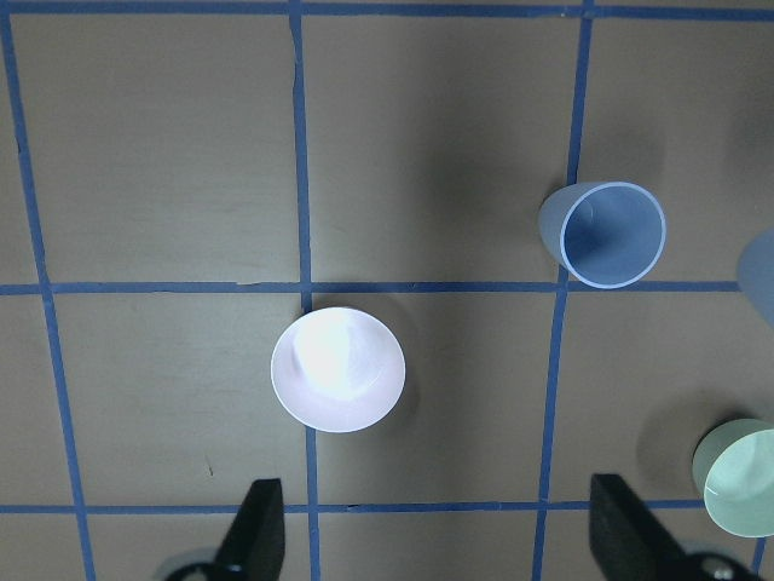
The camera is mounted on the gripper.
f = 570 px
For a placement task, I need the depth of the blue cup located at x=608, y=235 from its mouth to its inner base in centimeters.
9

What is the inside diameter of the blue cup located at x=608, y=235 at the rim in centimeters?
7

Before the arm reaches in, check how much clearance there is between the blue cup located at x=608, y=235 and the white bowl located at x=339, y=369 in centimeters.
15

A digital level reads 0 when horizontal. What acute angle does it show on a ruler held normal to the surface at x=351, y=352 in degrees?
87

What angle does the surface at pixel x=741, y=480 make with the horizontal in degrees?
30

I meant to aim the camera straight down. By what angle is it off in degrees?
17

